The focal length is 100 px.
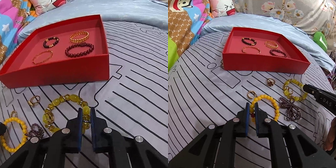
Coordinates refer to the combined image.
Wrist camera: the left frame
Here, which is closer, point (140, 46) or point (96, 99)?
point (96, 99)

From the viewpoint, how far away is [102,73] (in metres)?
0.146

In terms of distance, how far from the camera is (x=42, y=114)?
14.9 cm

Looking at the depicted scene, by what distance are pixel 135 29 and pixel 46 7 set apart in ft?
2.689

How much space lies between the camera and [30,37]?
11.25 inches

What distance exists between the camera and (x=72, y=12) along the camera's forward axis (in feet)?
1.343

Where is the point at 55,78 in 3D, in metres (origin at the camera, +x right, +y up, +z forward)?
(-0.046, 0.009, 0.163)

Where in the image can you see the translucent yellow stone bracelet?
(60,101)

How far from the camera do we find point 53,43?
273 mm

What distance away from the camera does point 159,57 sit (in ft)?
0.553

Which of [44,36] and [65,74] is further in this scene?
[44,36]

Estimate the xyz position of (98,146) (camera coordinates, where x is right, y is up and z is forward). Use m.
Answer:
(0.010, -0.043, 0.060)

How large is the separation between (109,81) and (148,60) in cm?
9.8

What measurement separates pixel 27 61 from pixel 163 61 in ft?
1.117

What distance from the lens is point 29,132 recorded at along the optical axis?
0.424 feet

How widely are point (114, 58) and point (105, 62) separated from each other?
72mm

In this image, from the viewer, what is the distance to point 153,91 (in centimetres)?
12.8

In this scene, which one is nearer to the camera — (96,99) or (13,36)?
(96,99)
